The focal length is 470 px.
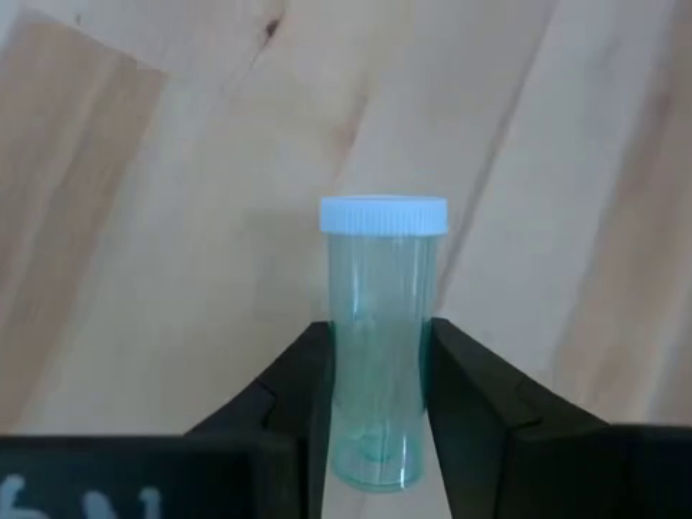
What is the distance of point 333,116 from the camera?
130mm

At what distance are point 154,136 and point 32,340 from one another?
5.8 centimetres

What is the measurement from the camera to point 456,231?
5.51 inches

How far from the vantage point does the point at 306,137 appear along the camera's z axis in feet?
0.419

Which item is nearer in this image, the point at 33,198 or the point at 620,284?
the point at 33,198

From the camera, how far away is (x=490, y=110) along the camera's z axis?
145mm

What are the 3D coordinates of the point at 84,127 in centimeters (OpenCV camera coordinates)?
(-6.5, -3.3, 11.2)

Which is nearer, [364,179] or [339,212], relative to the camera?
[339,212]

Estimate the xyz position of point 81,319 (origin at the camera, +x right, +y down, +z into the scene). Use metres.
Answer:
(-0.065, 0.015, 0.110)

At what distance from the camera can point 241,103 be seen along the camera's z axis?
0.403 ft

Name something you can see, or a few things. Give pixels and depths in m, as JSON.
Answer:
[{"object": "pale green medicine bottle", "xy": [382, 346], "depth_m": 0.097}]

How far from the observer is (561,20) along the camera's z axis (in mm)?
153

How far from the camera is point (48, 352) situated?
0.354 ft

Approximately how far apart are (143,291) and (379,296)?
61mm

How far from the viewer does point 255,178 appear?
12.3 cm

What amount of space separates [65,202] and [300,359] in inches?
2.90

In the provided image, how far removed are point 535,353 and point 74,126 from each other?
0.145 meters

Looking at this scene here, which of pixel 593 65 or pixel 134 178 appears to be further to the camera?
pixel 593 65
